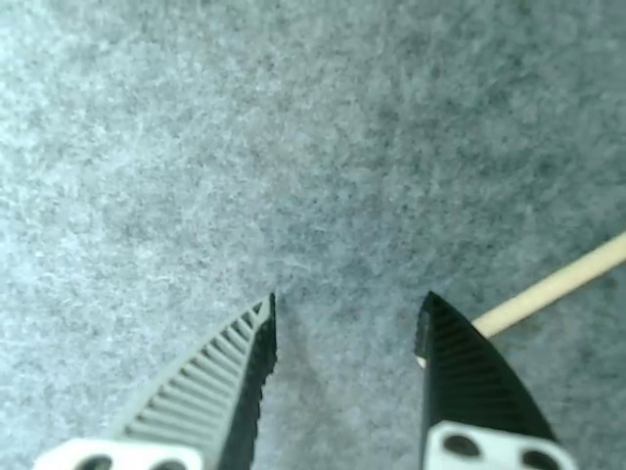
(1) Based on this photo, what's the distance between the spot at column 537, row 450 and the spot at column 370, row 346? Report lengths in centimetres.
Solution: Close to 6.0 cm.
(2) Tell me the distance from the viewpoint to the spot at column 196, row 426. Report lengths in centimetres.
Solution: It's roughly 7.9 cm from the lens.
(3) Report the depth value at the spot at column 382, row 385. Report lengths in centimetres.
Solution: Estimated at 13.1 cm.
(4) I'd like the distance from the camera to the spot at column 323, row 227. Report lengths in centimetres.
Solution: That's 12.1 cm.
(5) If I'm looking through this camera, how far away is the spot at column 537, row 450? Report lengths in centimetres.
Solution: Roughly 7.2 cm.
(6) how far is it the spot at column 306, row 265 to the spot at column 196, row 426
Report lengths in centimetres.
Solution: roughly 5.5 cm
